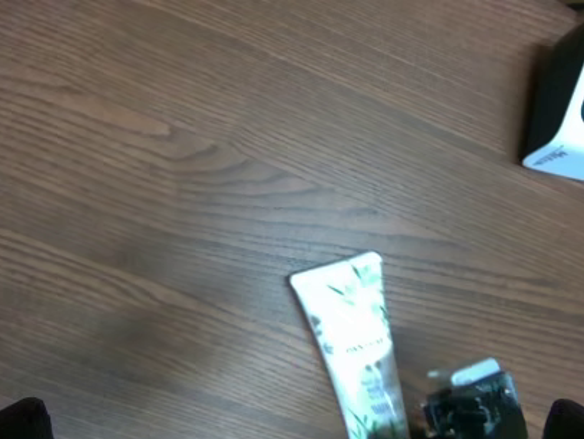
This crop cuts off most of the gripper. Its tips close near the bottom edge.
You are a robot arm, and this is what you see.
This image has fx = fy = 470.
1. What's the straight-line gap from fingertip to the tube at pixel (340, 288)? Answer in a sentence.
That's about 294 mm.
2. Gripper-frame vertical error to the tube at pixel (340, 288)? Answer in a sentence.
You'd move 118 mm down.
